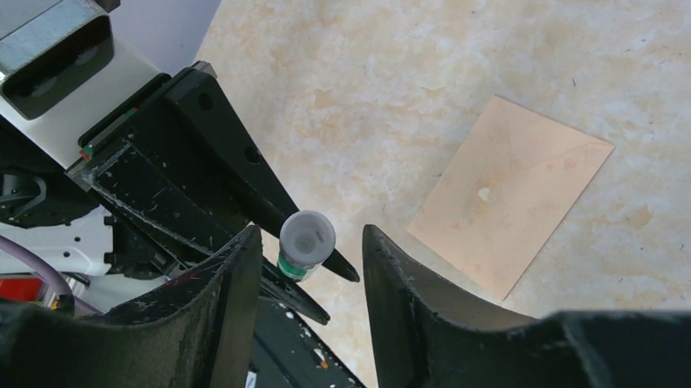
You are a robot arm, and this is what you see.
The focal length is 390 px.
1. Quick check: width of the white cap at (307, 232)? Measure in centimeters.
1.9 cm
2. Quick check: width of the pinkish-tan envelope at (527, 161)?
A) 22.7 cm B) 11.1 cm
B) 11.1 cm
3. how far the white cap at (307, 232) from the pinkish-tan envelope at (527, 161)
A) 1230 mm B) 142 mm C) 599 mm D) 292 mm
D) 292 mm
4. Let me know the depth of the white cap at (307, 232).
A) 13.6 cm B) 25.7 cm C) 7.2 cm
A) 13.6 cm
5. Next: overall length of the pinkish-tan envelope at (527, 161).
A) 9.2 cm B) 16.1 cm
B) 16.1 cm
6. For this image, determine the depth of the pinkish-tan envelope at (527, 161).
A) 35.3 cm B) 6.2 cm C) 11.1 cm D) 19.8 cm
A) 35.3 cm
